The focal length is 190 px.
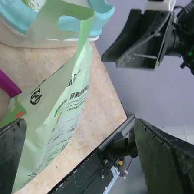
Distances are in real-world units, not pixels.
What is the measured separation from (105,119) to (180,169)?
660 mm

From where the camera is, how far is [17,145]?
12.5 cm

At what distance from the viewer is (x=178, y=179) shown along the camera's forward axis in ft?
0.28

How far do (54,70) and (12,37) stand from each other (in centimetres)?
18.7

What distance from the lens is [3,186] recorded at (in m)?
0.10

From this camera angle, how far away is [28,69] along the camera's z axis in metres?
0.50

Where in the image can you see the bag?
[55,126]

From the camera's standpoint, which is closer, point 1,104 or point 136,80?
point 1,104

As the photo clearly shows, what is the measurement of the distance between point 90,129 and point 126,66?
0.36 metres

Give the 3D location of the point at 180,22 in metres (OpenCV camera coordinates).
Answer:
(0.162, -0.145, 0.380)

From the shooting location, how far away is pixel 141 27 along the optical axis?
369mm

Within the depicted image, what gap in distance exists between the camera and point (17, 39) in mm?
431

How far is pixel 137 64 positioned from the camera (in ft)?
1.11

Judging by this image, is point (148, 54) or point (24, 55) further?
point (24, 55)

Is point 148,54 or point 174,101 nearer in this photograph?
point 148,54

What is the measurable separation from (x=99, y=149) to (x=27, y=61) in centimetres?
36.6

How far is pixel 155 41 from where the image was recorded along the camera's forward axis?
0.34 meters

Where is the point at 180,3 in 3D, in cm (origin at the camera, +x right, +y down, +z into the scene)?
(32.8, -36.8, 77.0)
